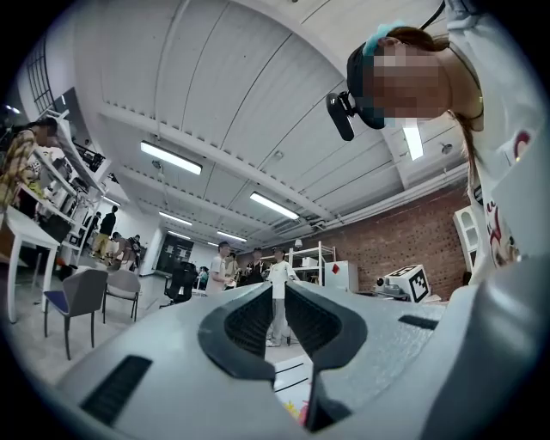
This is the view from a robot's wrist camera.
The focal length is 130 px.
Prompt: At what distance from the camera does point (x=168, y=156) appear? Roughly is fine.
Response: 166 cm.

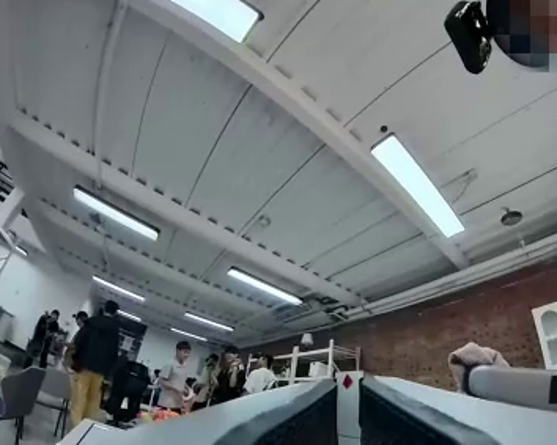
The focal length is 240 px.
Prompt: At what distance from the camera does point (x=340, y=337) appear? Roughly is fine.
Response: 402 cm.

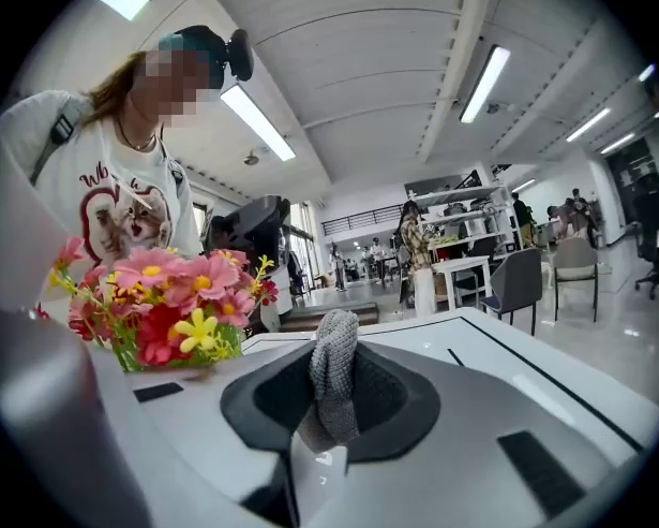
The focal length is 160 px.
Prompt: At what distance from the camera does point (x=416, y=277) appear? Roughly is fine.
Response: 183 cm.

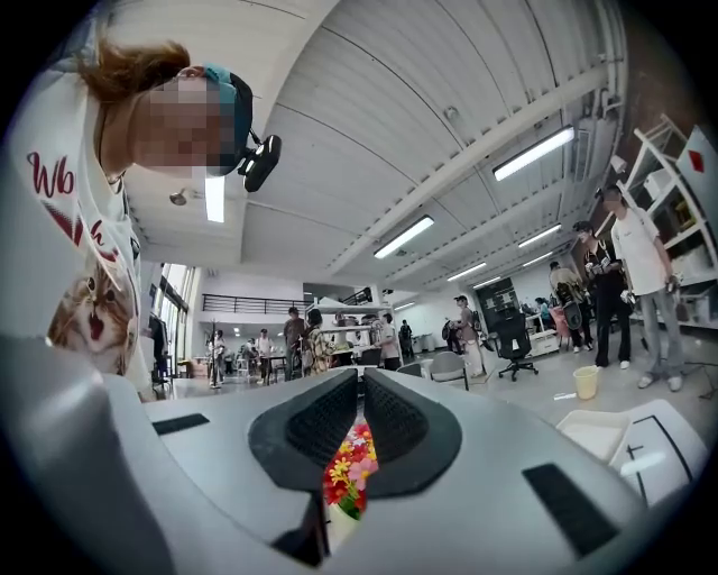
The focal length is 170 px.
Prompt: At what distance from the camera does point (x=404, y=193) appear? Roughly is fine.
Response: 222 cm.

